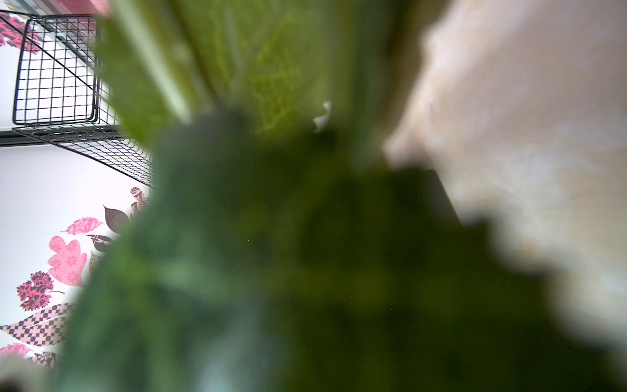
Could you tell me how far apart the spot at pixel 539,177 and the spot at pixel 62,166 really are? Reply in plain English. The segment joining the spot at pixel 539,177 and the spot at pixel 62,166 has a length of 0.929 m.
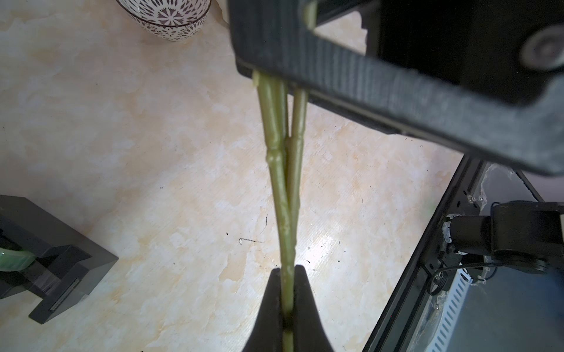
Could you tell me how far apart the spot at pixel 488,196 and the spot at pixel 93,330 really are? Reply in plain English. The segment joining the spot at pixel 488,196 and the spot at pixel 93,330 has a length of 0.714 m.
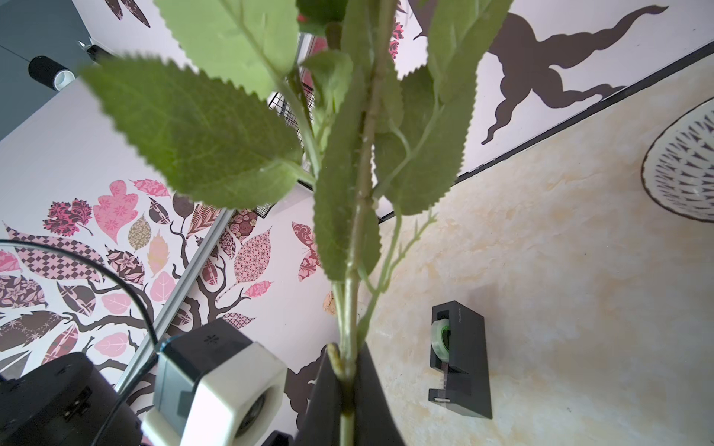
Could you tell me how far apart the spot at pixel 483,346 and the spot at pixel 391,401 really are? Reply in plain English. The segment joining the spot at pixel 483,346 and the spot at pixel 391,401 has a length of 0.210 m.
